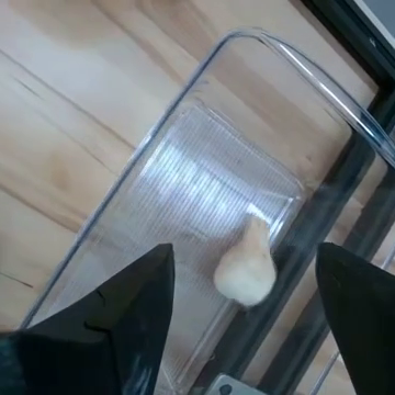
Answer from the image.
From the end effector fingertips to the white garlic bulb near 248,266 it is 0.149 metres.
